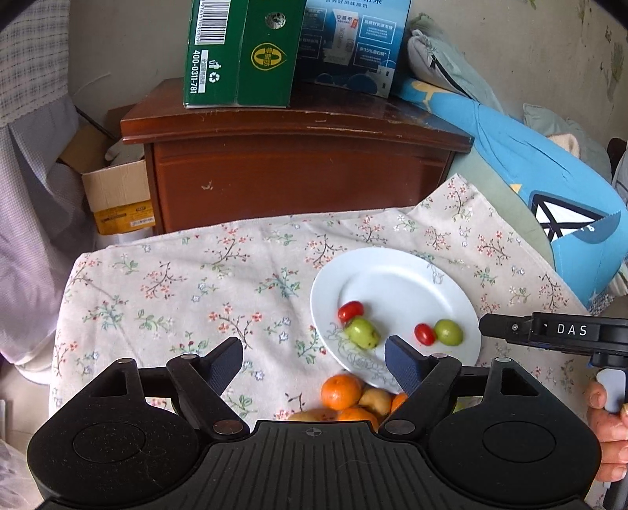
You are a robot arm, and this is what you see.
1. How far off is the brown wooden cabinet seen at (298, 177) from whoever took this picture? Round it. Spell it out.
thirty-seven centimetres
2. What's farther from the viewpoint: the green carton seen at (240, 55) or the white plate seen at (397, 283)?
the white plate
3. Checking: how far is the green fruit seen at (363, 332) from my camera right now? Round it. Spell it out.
twenty-seven centimetres
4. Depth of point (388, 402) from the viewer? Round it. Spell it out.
twenty-three centimetres
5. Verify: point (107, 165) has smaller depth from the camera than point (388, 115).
no
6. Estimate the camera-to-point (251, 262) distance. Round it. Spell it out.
thirty-five centimetres
